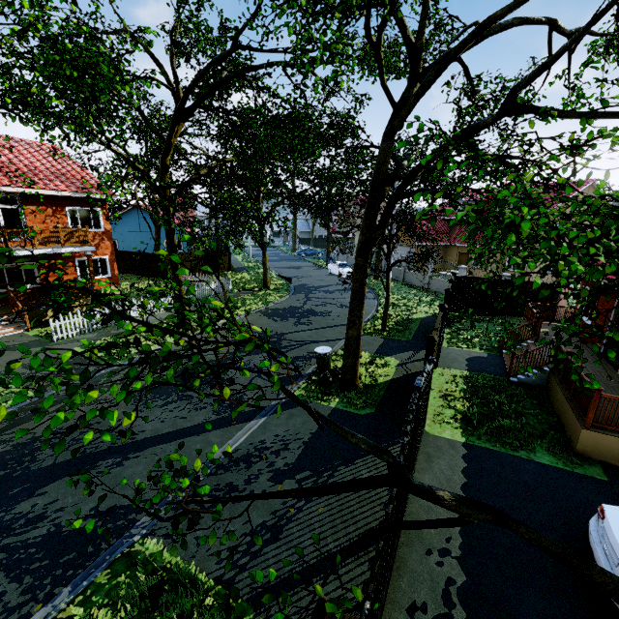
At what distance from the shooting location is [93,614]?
4.51 m

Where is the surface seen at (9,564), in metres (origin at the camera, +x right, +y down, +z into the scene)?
(-4.99, 4.24, 5.14)

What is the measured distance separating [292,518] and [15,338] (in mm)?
15545

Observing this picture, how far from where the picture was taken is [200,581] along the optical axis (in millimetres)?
4895

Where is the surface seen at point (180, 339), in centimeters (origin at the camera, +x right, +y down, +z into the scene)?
(-85, 20, 203)

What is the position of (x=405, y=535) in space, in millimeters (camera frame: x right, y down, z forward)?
(1750, 4107, 5629)

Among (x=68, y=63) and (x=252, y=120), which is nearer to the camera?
(x=68, y=63)

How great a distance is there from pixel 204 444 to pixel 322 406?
3544 mm

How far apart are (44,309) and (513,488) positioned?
27.8ft

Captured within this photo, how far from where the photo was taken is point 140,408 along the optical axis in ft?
30.9

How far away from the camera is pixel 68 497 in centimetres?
639

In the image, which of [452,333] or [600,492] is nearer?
[600,492]

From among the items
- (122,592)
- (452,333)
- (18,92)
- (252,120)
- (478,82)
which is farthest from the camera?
(452,333)

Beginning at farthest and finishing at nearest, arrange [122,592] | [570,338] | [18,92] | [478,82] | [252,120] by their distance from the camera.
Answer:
[252,120]
[478,82]
[18,92]
[122,592]
[570,338]

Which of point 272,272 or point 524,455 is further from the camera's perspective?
point 272,272

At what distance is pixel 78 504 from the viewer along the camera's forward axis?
6242 mm

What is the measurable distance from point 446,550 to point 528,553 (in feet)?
4.50

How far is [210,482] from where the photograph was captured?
6840 millimetres

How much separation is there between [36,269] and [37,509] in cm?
1616

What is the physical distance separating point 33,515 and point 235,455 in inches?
154

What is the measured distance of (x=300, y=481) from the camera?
6.80m

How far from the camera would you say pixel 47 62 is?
23.9 feet

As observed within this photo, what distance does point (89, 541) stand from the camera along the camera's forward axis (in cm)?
555
